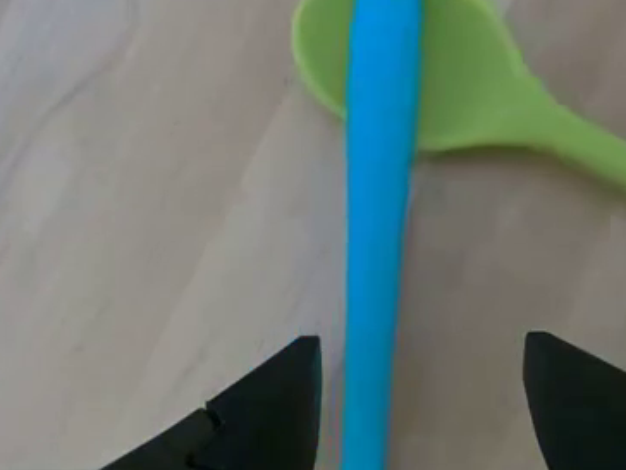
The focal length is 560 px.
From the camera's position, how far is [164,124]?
0.550ft

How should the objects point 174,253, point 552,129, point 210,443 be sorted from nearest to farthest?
point 210,443 → point 552,129 → point 174,253

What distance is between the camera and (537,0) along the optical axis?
0.15 meters

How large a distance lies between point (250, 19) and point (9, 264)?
101mm

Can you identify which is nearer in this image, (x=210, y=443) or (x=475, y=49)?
(x=210, y=443)

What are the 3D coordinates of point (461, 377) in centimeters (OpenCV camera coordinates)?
(3.9, 3.7, 14.0)

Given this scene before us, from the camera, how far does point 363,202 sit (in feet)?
0.46

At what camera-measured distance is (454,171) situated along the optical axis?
0.484ft

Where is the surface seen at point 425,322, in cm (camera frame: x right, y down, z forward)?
(3.0, 2.3, 14.4)

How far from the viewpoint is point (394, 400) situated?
143 millimetres

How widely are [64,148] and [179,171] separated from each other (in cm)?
3.7

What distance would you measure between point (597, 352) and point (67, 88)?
0.551 ft

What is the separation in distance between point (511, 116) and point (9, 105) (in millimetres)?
148

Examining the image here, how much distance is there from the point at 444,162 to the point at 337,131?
0.101ft

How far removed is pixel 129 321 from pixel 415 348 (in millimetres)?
80

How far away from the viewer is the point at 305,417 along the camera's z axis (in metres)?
0.09

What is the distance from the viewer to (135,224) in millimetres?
165

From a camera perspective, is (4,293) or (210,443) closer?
(210,443)

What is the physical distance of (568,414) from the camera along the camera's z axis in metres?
0.08

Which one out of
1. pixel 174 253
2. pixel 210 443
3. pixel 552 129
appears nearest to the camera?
pixel 210 443

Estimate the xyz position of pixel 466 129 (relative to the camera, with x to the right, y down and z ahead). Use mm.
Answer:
(38, -26, 136)

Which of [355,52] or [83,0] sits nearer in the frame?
[355,52]

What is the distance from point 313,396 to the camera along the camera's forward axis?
0.309 feet
